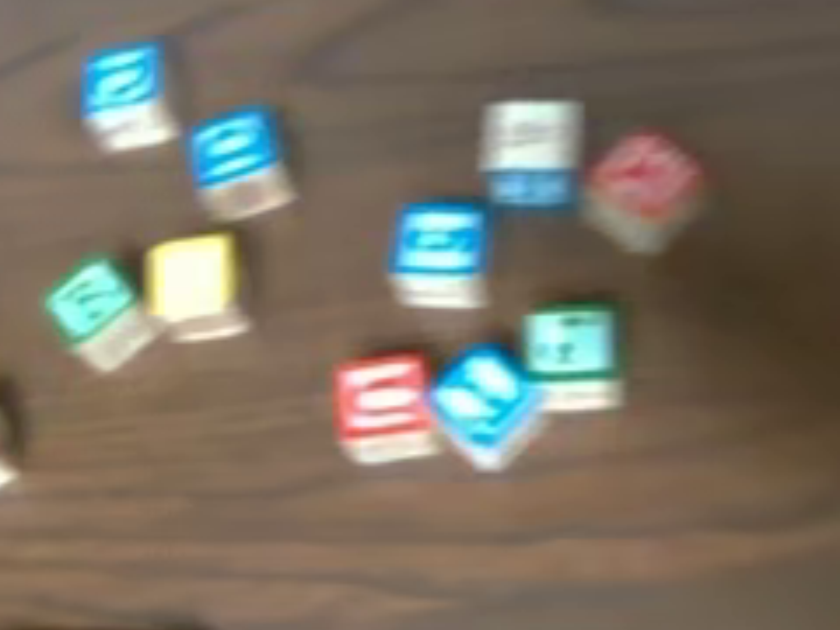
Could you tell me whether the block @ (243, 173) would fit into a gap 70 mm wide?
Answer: Yes.
